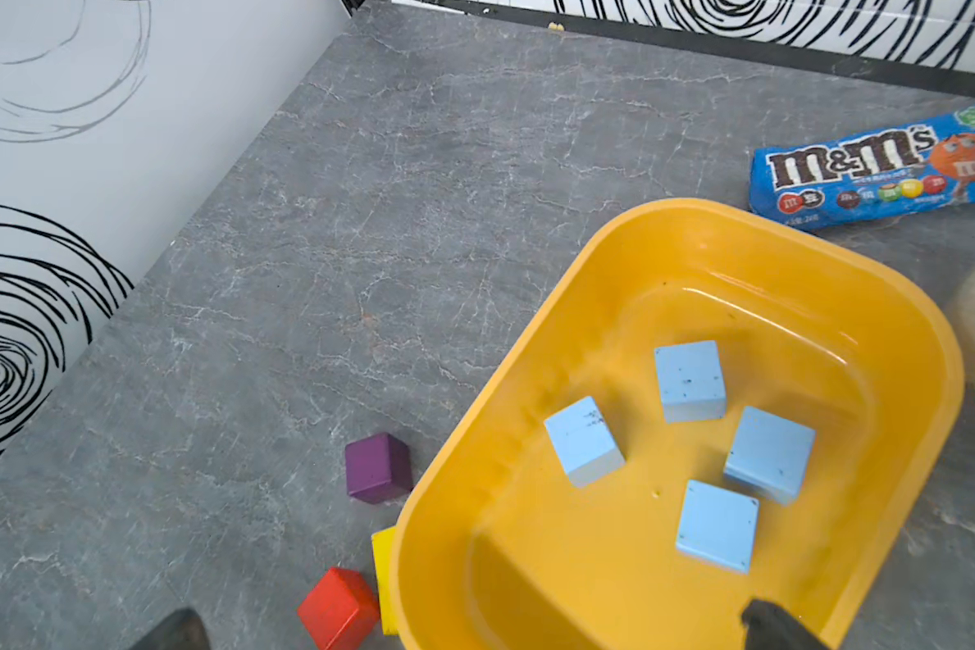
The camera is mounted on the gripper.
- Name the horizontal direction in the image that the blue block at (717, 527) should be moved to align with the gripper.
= left
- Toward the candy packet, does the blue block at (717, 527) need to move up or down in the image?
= up
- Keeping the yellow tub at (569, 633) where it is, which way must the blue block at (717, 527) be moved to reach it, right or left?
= left
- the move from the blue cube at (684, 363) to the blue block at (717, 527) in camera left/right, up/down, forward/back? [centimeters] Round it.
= 0 to the right, 6 down, 3 back
